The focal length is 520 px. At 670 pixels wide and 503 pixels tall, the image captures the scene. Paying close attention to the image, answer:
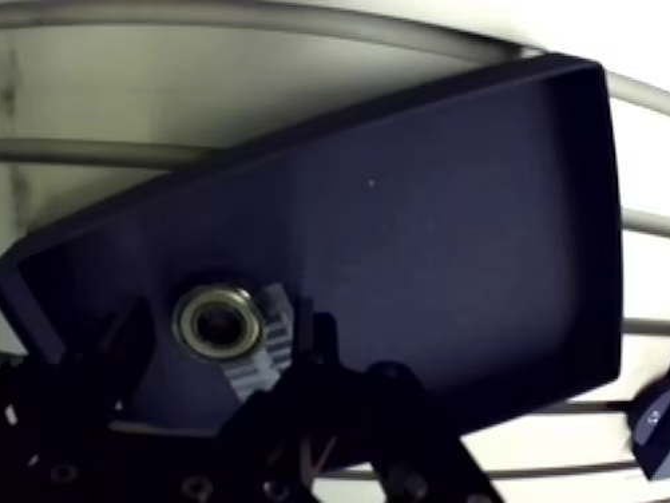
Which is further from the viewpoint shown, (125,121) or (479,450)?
(479,450)

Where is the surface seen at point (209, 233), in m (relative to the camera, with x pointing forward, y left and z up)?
(0.170, 0.042, 0.006)

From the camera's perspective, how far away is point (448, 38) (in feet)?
0.513

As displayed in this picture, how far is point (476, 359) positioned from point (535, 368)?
26mm

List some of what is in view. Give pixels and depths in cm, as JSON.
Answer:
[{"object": "bearing", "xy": [221, 324], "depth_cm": 17.8}]

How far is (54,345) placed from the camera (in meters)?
0.161

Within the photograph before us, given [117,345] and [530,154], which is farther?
[530,154]

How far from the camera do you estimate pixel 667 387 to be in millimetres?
218

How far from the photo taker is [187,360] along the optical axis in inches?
7.55

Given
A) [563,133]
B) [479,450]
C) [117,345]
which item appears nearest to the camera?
[117,345]

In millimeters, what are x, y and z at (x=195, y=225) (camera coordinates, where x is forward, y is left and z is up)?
(169, 47, 9)

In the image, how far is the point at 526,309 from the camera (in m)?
0.191

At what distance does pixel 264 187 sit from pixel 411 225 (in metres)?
0.051

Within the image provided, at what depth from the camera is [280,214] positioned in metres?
0.169

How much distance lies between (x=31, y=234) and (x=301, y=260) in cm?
9.8

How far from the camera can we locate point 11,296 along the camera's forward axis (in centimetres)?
15.1

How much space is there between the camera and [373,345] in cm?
19.3

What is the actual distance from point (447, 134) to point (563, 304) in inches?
3.38
